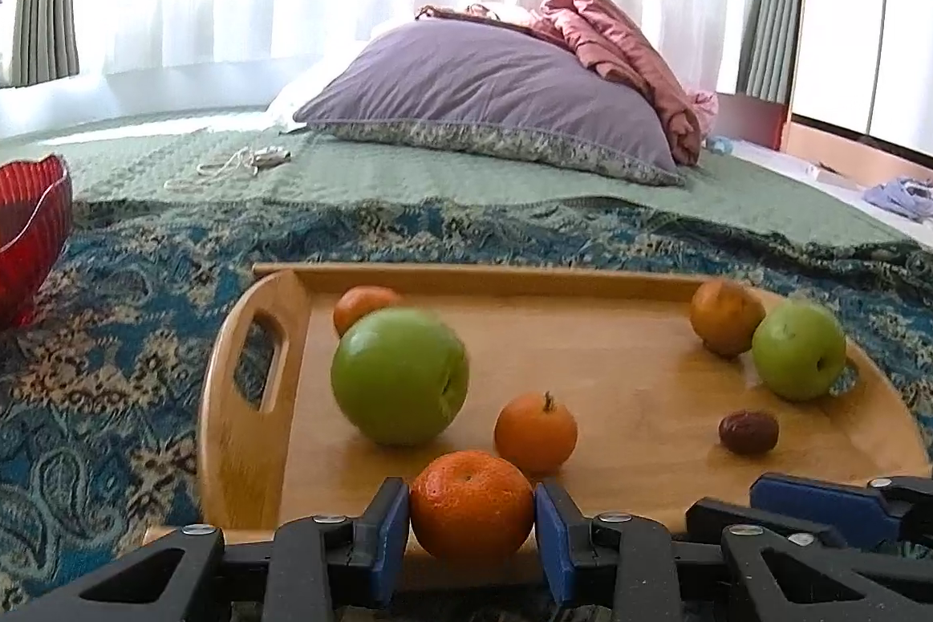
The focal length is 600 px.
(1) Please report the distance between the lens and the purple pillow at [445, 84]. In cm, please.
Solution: From the viewpoint of this photo, the purple pillow at [445, 84] is 94.8 centimeters away.
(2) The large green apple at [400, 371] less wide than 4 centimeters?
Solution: No.
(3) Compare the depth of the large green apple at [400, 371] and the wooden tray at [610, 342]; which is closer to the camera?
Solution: Of the large green apple at [400, 371] and the wooden tray at [610, 342], nearest the camera position is the large green apple.
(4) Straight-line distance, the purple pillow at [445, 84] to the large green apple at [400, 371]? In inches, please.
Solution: Going straight from the purple pillow at [445, 84] to the large green apple at [400, 371] covers 33.4 inches.
